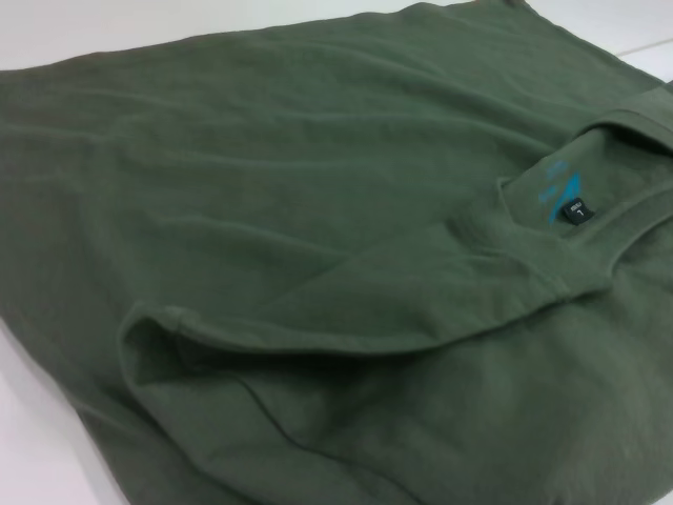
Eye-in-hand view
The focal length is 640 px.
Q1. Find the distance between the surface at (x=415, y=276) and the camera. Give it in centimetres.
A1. 31.1 centimetres

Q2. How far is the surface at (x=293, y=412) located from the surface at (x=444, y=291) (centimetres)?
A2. 9.8 centimetres

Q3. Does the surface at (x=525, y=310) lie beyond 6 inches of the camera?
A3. yes

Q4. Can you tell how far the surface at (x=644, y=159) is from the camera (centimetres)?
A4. 36.9 centimetres

